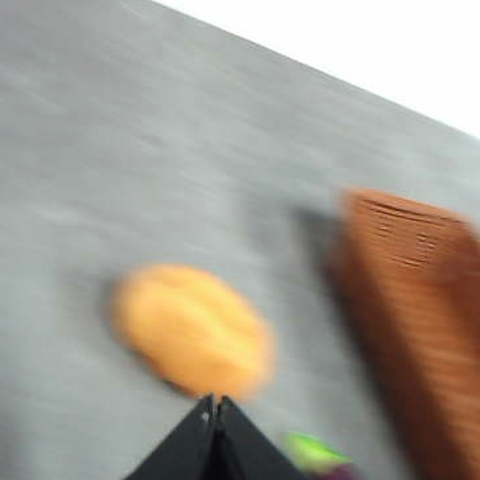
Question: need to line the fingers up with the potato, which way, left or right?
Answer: left

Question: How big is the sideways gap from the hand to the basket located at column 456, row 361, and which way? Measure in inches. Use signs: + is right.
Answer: 8.1

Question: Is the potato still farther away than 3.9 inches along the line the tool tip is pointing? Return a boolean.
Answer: True

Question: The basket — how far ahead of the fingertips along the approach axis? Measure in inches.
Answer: 13.6

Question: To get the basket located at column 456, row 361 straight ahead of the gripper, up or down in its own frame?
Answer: down

